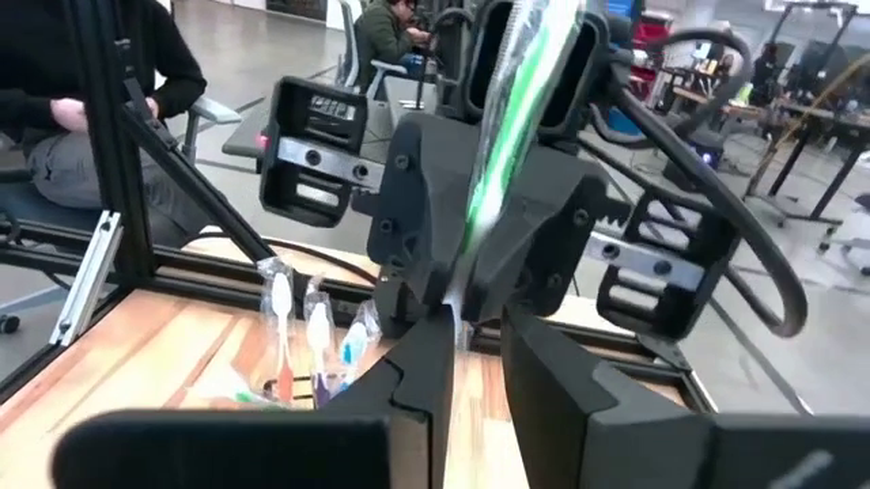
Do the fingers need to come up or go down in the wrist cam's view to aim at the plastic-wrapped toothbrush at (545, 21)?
Move the hand up.

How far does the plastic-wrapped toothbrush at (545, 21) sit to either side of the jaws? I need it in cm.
That's 1.2 centimeters to the right.

